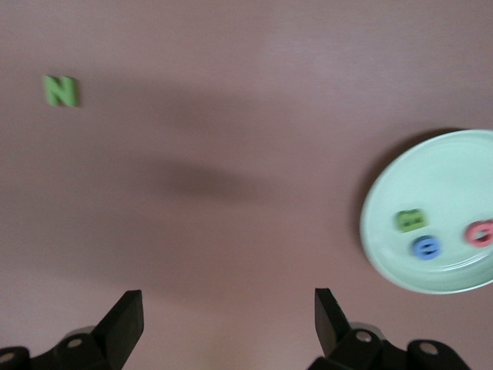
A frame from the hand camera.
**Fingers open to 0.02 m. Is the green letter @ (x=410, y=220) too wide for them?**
yes

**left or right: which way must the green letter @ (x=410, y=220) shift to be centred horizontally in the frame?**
left

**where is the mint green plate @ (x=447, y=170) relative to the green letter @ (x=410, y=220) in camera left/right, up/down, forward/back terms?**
0.032 m to the right, then 0.058 m up, then 0.020 m back

